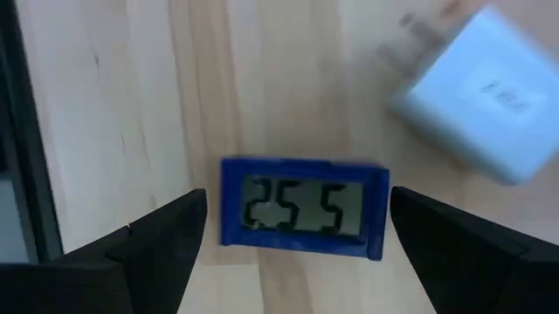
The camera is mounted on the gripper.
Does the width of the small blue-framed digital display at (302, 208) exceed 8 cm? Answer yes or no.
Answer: no
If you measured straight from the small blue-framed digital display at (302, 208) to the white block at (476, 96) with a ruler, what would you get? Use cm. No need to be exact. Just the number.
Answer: 7
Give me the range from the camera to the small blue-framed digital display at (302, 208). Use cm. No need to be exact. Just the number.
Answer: 11
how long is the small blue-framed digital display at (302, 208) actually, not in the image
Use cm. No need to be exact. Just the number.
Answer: 6
